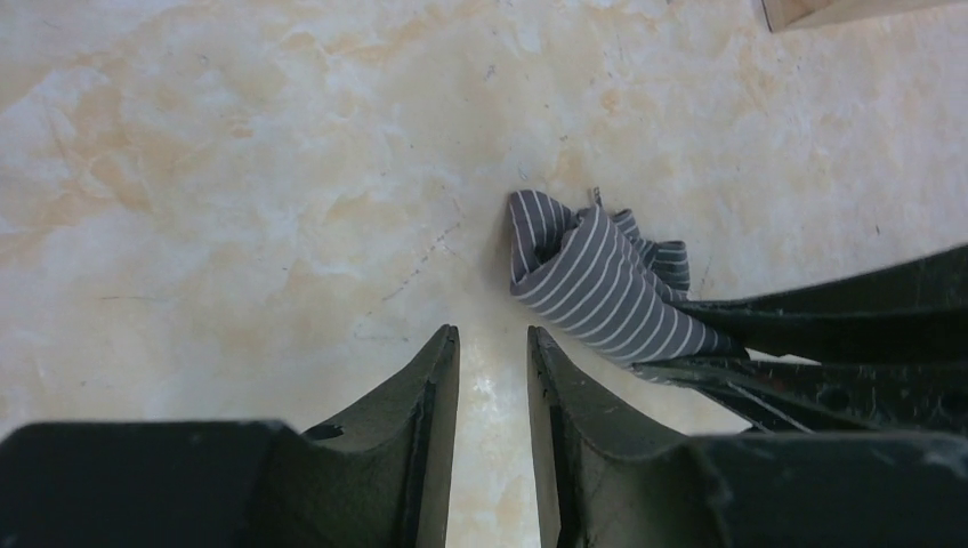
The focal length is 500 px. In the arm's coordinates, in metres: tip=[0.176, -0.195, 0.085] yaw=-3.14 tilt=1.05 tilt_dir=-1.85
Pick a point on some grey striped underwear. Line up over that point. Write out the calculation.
Grey striped underwear: pixel (596, 276)
Going straight down, the gripper lands at: (417, 335)
Offset right in the image ≈ 0.059 m
Offset up in the image ≈ 0.024 m
Image right, in the arm's axes = (cos(yaw), sin(yaw)) = (cos(-3.14), sin(-3.14)) = (-1.000, -0.002)
Image up, in the arm's axes = (-sin(yaw), cos(yaw)) = (0.002, -1.000)
Move = offset right · image right + offset up · image up = 0.059 · (-1.000, -0.002) + 0.024 · (0.002, -1.000) = (-0.059, -0.024) m
New position = tip + move = (0.176, -0.195) + (-0.059, -0.024) = (0.117, -0.219) m
Length of the move = √((-0.059)² + (-0.024)²) = 0.064 m
Lined up to begin with (within 0.02 m)? 0.064 ≥ 0.02, so no
